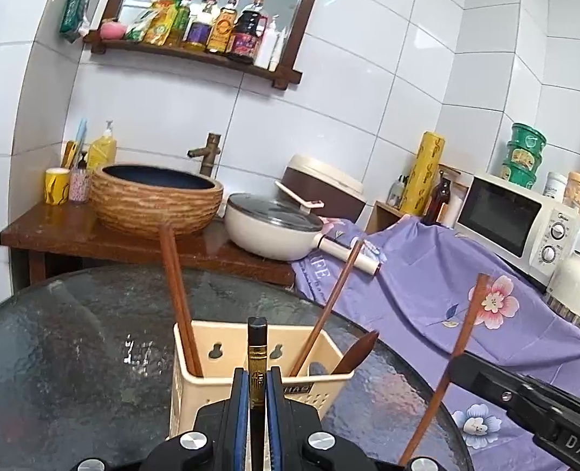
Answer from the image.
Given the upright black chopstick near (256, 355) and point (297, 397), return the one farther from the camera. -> Point (297, 397)
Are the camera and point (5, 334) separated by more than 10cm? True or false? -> True
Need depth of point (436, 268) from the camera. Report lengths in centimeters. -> About 100.5cm
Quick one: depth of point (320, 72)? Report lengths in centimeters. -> About 118.9cm
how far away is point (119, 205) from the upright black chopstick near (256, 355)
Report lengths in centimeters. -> About 75.2cm
